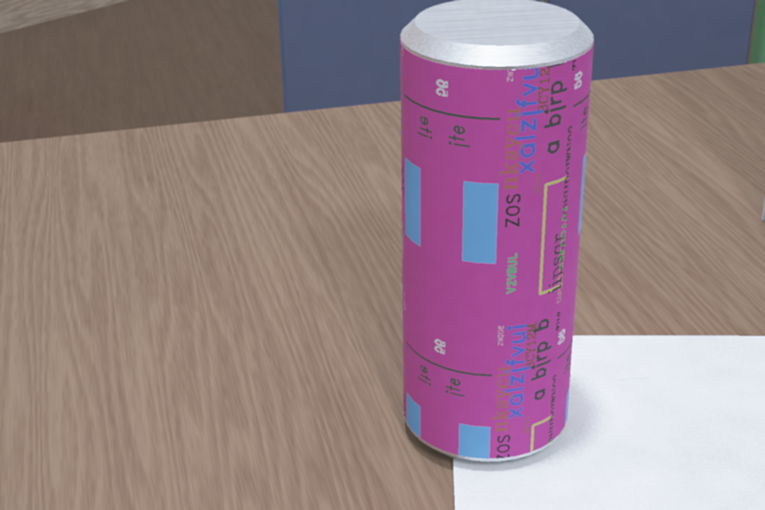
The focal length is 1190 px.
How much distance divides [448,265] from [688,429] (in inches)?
4.20

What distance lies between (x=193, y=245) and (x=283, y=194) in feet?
0.201

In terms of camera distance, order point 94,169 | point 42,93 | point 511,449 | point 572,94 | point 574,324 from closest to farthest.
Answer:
point 572,94 < point 511,449 < point 574,324 < point 94,169 < point 42,93

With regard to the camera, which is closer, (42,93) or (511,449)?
(511,449)

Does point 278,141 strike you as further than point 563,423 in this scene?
Yes

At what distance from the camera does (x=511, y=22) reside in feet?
1.063

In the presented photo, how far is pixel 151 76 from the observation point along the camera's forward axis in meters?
2.718

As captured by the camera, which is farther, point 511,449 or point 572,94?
point 511,449

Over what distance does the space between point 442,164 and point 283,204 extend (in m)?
0.227

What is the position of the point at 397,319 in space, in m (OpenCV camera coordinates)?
(0.006, 0.024, 0.450)

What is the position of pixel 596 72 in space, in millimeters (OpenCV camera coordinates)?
(313, -267, 1737)

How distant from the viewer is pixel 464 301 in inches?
13.34

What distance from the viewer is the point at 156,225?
1.721 feet

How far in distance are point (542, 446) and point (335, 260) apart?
154 millimetres

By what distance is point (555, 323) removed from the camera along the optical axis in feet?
1.144

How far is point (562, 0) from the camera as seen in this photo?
5.530ft

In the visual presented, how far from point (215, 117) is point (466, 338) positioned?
7.187ft

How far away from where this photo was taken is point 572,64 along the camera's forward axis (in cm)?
31.2

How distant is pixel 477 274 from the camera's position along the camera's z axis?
0.333 m

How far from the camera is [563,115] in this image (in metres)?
0.317

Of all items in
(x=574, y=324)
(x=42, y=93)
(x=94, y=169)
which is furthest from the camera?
(x=42, y=93)

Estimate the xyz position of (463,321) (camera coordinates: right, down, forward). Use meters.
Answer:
(0.023, 0.019, 0.342)

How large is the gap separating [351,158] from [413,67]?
0.882ft
